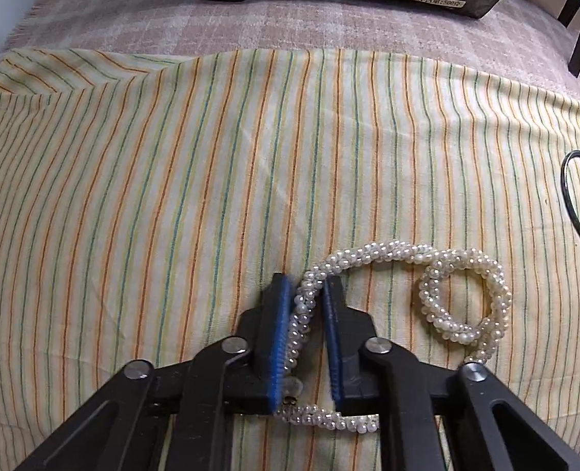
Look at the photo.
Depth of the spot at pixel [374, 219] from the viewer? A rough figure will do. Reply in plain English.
The spot at pixel [374, 219] is at a depth of 13 cm.
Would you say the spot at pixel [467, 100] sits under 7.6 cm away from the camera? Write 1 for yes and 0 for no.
0
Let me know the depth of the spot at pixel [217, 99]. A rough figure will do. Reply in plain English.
The distance from the camera to the spot at pixel [217, 99] is 14 cm.
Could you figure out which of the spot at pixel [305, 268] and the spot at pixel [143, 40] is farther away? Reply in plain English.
Looking at the spot at pixel [305, 268] and the spot at pixel [143, 40], the one further back is the spot at pixel [143, 40].
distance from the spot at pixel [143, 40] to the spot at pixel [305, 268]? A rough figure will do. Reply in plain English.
The real-world distance between the spot at pixel [143, 40] and the spot at pixel [305, 268] is approximately 16 cm.
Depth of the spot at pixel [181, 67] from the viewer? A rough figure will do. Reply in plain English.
The camera depth at the spot at pixel [181, 67] is 14 cm.
